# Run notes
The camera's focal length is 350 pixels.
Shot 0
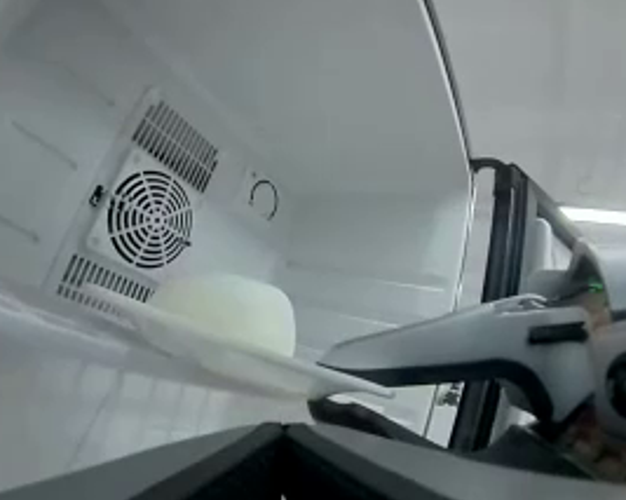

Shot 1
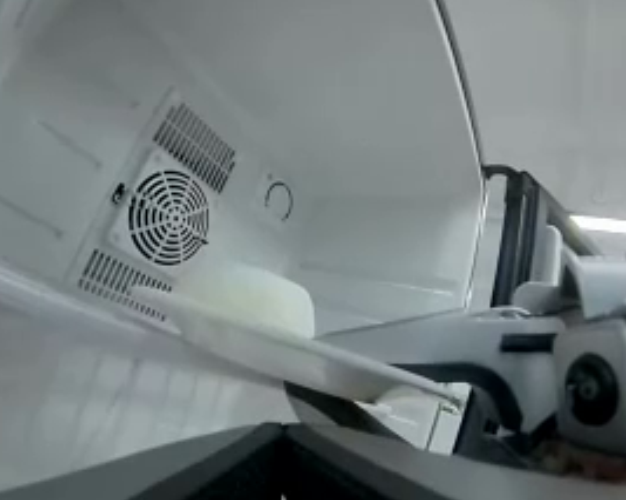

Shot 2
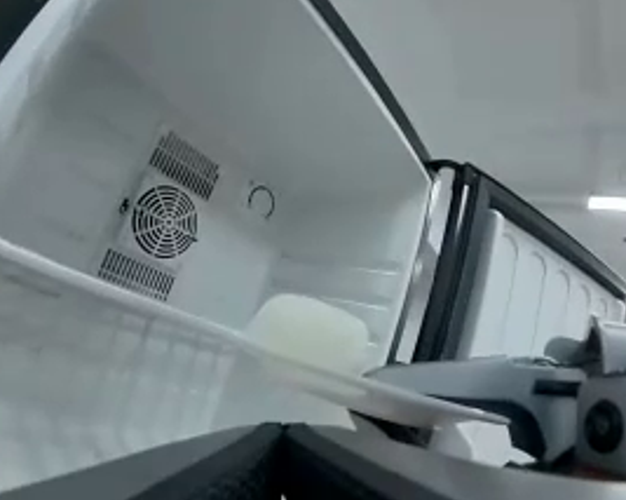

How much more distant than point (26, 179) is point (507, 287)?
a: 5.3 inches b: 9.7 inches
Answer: a
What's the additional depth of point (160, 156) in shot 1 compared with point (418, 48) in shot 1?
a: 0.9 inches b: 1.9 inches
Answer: b
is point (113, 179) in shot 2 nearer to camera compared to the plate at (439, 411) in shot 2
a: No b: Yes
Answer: a
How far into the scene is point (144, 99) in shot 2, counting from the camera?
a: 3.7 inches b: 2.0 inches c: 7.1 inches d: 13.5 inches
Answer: d
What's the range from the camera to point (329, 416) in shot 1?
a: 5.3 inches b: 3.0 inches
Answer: a
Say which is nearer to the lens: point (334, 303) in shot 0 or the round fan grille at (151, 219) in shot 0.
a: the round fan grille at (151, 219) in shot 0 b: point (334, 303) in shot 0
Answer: a
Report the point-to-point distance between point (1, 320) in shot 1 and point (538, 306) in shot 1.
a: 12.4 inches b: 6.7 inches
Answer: a
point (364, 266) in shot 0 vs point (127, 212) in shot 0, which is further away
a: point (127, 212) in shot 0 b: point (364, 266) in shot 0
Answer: b
